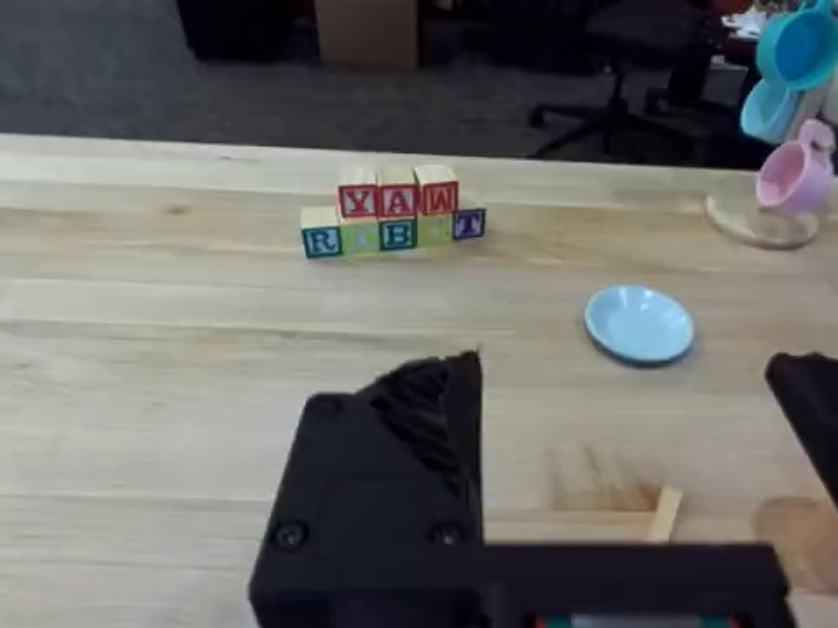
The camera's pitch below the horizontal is 42°.
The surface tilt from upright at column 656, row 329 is 84°.
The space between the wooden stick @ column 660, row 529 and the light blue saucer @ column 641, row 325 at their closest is 102 mm.
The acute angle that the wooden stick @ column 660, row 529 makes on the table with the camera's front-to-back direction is 32°.
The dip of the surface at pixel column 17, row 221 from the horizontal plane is 0°.
